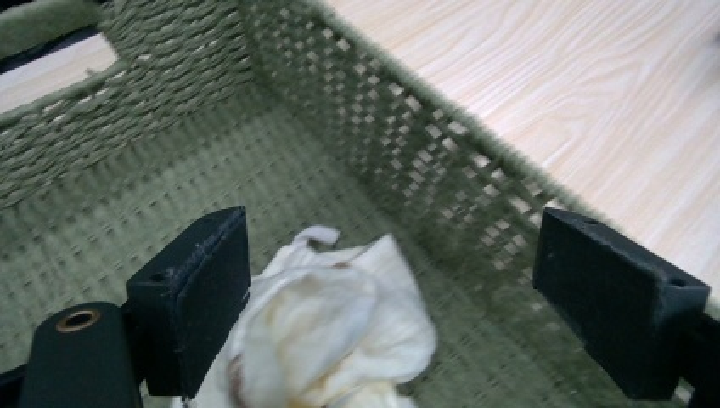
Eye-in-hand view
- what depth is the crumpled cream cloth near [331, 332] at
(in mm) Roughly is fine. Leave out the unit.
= 175
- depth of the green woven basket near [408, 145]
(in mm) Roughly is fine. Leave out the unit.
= 192
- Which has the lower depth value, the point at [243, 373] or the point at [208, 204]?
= point at [243, 373]
